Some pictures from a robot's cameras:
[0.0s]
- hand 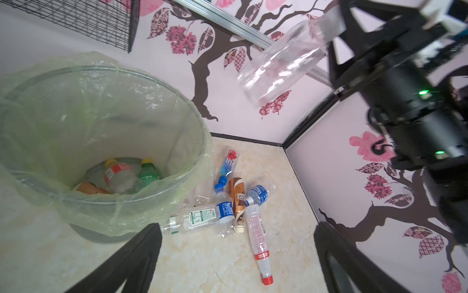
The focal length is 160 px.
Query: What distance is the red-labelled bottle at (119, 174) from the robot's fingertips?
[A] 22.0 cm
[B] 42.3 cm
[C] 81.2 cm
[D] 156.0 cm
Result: B
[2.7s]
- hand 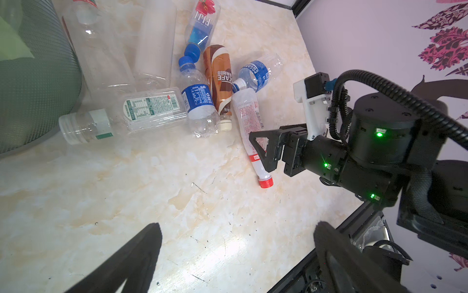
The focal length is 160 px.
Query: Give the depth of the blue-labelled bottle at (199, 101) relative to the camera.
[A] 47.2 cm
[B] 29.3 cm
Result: B
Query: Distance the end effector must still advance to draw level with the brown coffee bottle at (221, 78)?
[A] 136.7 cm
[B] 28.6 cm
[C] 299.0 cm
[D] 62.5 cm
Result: B
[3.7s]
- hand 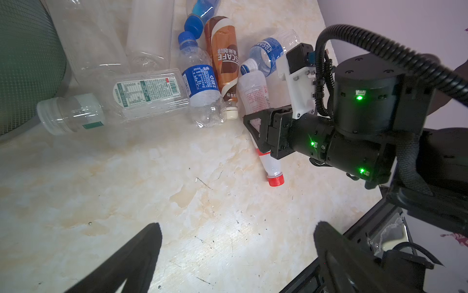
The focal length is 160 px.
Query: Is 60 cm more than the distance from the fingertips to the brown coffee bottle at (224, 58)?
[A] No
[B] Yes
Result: B
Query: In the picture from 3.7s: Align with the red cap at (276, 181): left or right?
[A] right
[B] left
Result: A
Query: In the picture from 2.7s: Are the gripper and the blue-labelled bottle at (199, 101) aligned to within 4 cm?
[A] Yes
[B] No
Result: B
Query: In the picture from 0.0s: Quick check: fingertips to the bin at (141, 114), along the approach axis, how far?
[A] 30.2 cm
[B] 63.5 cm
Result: A
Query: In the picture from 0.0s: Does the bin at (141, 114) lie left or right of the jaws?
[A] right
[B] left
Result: B
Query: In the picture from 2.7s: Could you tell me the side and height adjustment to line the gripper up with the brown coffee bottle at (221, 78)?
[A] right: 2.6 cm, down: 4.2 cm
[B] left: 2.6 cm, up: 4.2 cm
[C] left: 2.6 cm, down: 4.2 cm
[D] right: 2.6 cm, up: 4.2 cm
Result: B
